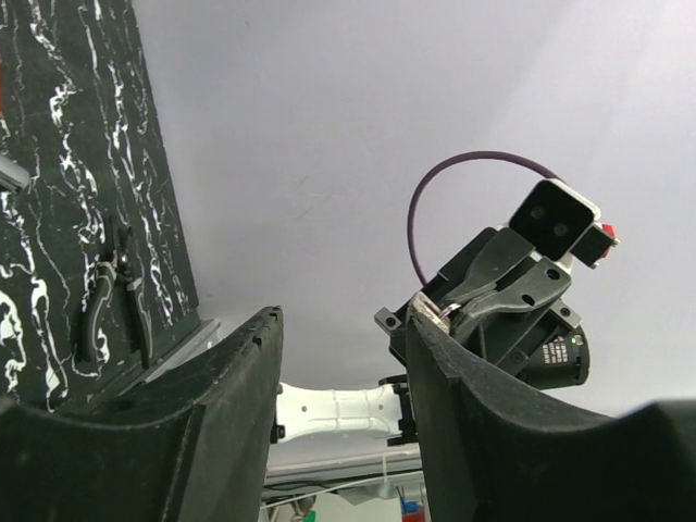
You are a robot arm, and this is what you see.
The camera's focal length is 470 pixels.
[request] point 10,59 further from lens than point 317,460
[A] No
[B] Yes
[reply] [A]
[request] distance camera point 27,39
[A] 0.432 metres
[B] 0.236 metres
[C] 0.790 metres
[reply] [A]
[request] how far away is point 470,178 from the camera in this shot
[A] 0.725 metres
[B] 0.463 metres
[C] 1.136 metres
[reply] [A]
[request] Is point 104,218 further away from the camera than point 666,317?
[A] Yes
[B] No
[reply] [B]
